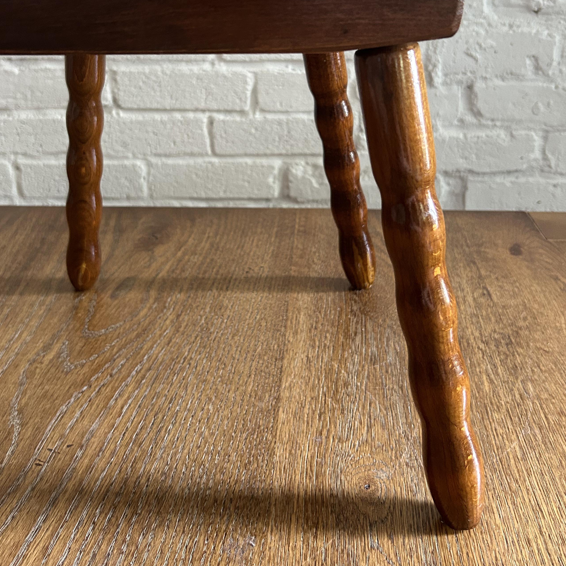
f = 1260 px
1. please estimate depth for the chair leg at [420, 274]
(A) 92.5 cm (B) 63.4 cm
(A)
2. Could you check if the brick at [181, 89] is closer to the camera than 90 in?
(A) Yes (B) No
(A)
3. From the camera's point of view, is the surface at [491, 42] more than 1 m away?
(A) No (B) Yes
(B)
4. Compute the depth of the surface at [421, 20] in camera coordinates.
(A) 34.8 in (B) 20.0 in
(A)
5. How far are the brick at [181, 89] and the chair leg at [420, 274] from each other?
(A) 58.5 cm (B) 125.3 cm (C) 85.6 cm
(C)
